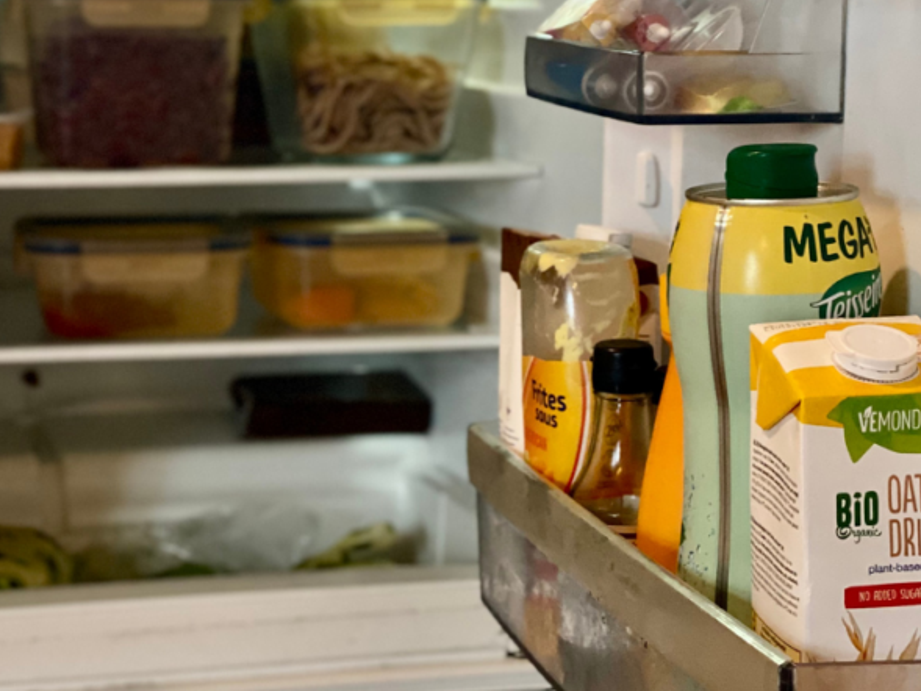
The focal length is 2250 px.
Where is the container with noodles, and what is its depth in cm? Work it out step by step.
Location: (366, 69)
Edges: (265, 91), (471, 46)
Size in pixels = √((471 − 265)² + (91 − 46)²) = 211 px
Real size ≈ 16.5 cm
Distance from the camera = focal length × real size / size in pixels = 2250 × 16.5 / 211 = 175.9 cm
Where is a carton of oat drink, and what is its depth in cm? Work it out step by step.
Location: (867, 493)
Edges: (851, 319), (884, 660)
Size in pixels = √((884 − 851)² + (660 − 319)²) = 343 px
Real size ≈ 15.6 cm
Distance from the camera = focal length × real size / size in pixels = 2250 × 15.6 / 343 = 102.3 cm
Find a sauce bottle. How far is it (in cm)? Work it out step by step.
Location: (566, 343)
Edges: (551, 480), (582, 239)
Size in pixels = √((582 − 551)² + (480 − 239)²) = 243 px
Real size ≈ 12.5 cm
Distance from the camera = focal length × real size / size in pixels = 2250 × 12.5 / 243 = 115.7 cm
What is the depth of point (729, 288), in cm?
107.7
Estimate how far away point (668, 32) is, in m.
1.148
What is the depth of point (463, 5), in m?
1.763
